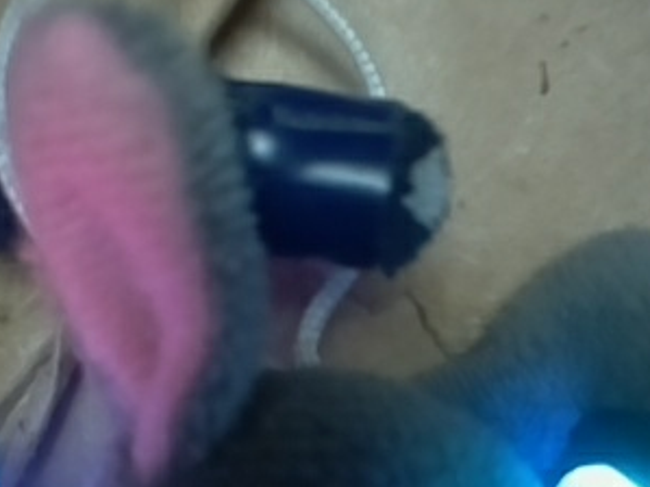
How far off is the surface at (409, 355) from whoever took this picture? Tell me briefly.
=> Looks like 2.7 inches.
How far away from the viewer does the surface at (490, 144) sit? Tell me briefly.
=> Around 2.7 inches.
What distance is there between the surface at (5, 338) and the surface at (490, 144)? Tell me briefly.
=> About 1.9 inches, straight-line.
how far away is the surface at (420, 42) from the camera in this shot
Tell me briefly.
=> Roughly 2.7 inches.
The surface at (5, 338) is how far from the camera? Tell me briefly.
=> About 2.5 inches.
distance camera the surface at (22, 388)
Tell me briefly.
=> Looks like 2.5 inches.
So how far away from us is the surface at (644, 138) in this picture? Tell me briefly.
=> Close to 2.6 inches.
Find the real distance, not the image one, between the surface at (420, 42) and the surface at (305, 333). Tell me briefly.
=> About 1.1 inches apart.
